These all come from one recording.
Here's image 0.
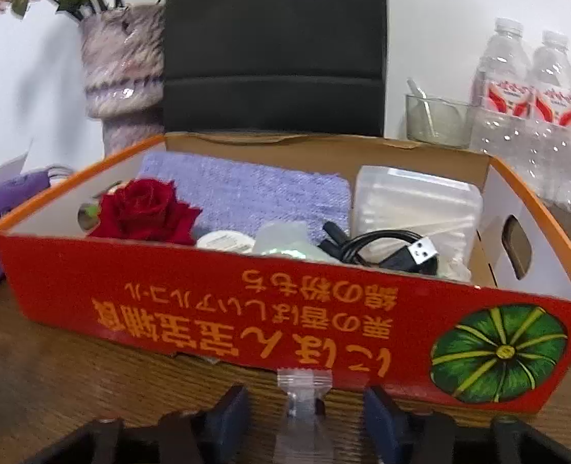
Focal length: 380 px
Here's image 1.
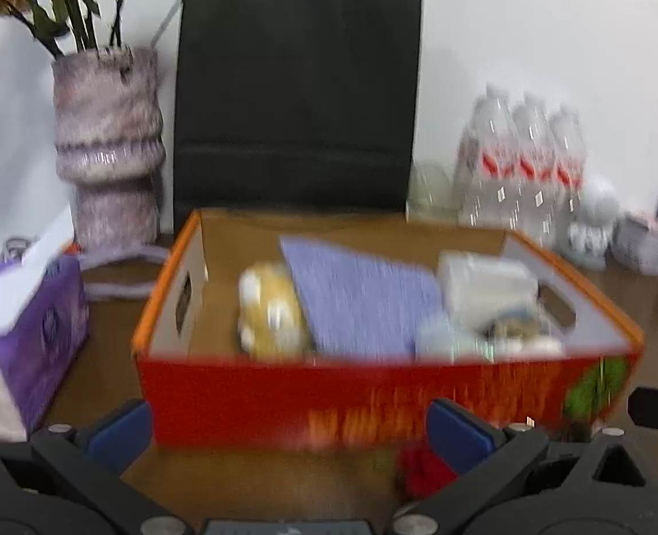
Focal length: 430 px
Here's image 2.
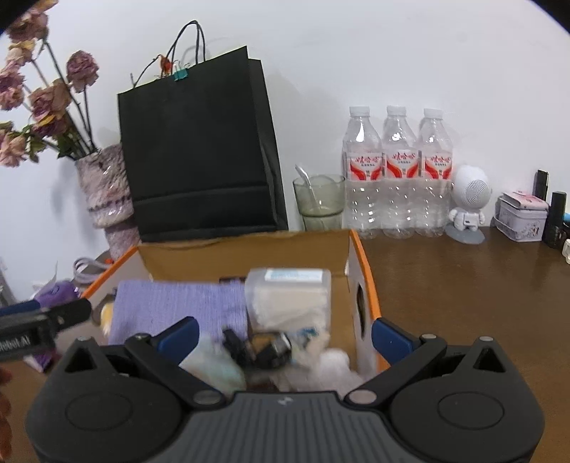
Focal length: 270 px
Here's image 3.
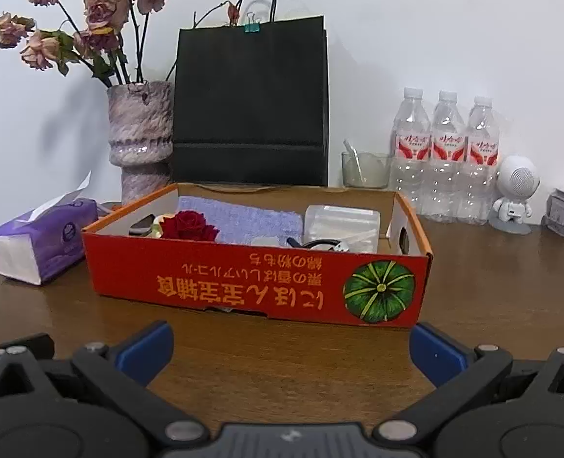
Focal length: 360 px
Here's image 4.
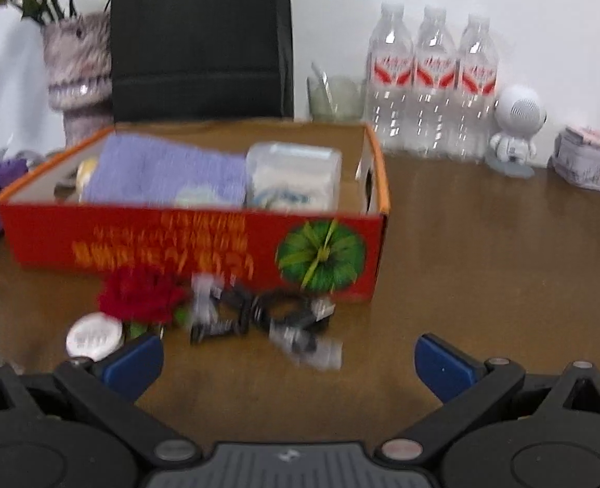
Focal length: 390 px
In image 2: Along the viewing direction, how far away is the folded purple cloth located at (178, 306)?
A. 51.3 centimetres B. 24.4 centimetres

B

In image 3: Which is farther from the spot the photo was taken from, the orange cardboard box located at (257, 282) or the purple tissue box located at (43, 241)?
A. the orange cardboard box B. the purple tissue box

B

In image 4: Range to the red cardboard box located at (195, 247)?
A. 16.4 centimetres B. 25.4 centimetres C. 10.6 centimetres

B

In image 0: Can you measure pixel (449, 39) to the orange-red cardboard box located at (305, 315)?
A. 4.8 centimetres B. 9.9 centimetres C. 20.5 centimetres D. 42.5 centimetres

D

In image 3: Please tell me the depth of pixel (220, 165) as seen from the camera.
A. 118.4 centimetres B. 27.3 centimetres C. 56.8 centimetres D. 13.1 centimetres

C

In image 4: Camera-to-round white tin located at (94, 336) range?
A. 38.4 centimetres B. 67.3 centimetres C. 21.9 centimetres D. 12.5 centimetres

C

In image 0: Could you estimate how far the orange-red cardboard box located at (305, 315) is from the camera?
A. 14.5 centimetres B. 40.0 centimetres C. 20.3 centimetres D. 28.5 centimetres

A

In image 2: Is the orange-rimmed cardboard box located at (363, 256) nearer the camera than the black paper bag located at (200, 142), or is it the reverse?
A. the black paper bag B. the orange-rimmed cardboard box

B

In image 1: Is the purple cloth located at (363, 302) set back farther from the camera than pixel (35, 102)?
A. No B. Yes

A

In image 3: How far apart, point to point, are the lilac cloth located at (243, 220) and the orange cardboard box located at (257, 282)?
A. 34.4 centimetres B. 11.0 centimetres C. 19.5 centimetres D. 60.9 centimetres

B

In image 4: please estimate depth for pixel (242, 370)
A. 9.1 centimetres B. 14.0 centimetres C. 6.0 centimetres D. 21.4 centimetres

D

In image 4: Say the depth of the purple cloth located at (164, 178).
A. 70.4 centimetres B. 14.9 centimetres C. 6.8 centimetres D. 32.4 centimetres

D

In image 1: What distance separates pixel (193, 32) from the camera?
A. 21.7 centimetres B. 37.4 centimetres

B

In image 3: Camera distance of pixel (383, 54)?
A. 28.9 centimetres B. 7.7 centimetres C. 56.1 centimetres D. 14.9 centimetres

C

